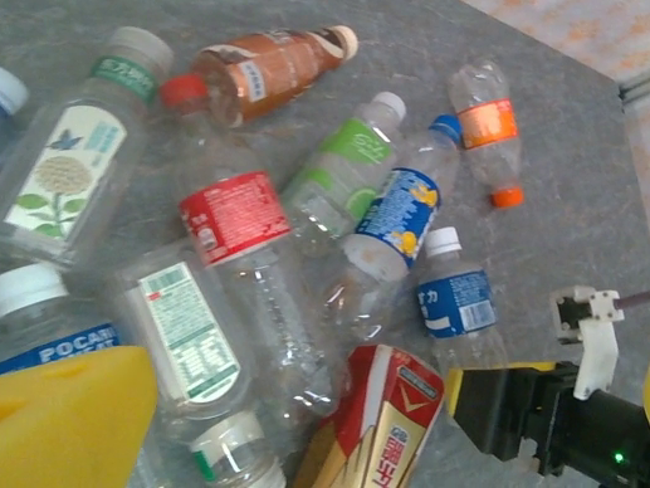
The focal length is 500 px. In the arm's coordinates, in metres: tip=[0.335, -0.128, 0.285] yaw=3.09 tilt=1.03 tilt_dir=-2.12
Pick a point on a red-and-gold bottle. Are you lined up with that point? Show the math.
Red-and-gold bottle: at (380, 414)
Going straight down, the gripper lands at: (119, 390)
Error right in the image ~ 0.145 m
Error up in the image ~ -0.014 m
Image right, in the arm's axes = (cos(yaw), sin(yaw)) = (cos(3.09), sin(3.09)) = (-0.999, 0.052)
Image up, in the arm's axes = (-sin(yaw), cos(yaw)) = (-0.052, -0.999)
Move = error right * image right + error up * image up = 0.145 * (-0.999, 0.052) + (-0.014) * (-0.052, -0.999) = (-0.144, 0.022) m
Goal = tip + move = (0.335, -0.128) + (-0.144, 0.022) = (0.191, -0.106) m
Distance to move = sqrt((-0.144)**2 + 0.022**2) = 0.146 m
Lined up (within 0.02 m)? 0.146 >= 0.02, so no
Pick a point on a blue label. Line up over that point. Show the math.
Blue label: at (454, 299)
Going straight down, the gripper lands at: (119, 390)
Error right in the image ~ 0.219 m
Error up in the image ~ 0.068 m
Image right, in the arm's axes = (cos(yaw), sin(yaw)) = (cos(3.09), sin(3.09)) = (-0.999, 0.052)
Image up, in the arm's axes = (-sin(yaw), cos(yaw)) = (-0.052, -0.999)
Move = error right * image right + error up * image up = 0.219 * (-0.999, 0.052) + 0.068 * (-0.052, -0.999) = (-0.222, -0.057) m
Goal = tip + move = (0.335, -0.128) + (-0.222, -0.057) = (0.113, -0.185) m
Distance to move = sqrt((-0.222)**2 + (-0.057)**2) = 0.229 m
Lined up before moving (within 0.02 m)? 0.229 >= 0.02, so no
